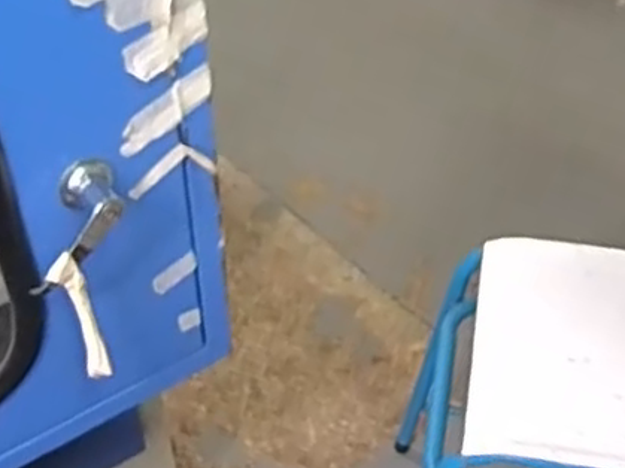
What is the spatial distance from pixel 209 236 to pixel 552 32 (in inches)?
83.65

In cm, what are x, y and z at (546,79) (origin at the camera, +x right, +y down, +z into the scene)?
(60.6, -39.4, 253.0)

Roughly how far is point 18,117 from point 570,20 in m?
2.340

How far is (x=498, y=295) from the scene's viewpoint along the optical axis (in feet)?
3.498

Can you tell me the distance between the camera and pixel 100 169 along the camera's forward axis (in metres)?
0.642

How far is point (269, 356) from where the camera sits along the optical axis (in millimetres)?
1659

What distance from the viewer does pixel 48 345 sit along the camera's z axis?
2.407 ft

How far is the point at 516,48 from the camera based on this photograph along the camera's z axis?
2615 mm

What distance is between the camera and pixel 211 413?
1.555m

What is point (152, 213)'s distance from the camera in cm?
69.3

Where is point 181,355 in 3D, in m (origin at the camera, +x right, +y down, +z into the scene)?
(-0.119, 0.110, 0.816)

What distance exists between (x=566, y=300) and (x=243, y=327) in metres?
0.797

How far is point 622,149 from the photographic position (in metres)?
2.258

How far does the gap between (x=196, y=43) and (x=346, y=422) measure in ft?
3.342

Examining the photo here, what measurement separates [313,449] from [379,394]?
0.161m

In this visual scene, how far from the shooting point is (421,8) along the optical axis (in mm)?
2777

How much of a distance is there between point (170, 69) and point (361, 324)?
44.03 inches

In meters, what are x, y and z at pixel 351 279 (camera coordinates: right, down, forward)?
(0.073, 0.091, 1.797)
